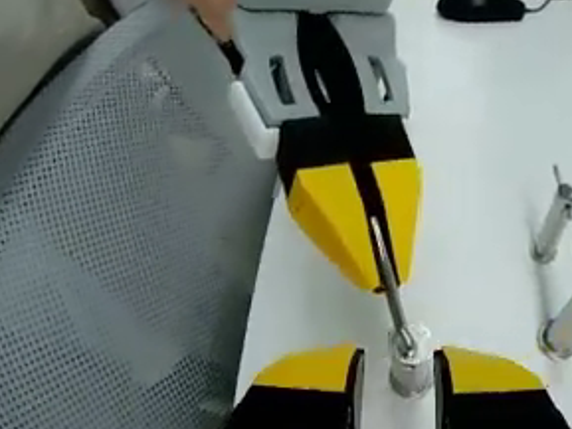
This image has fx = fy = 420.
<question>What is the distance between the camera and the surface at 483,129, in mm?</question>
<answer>approx. 308 mm</answer>
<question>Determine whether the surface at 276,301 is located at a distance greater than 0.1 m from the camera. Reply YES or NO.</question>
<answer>YES</answer>
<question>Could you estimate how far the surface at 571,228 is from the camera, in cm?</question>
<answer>approx. 23.4 cm</answer>
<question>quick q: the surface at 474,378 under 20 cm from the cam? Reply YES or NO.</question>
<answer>YES</answer>
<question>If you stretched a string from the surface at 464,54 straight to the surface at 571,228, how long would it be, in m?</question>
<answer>approx. 0.229 m</answer>
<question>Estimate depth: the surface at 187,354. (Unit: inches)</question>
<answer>approx. 11.1 in</answer>
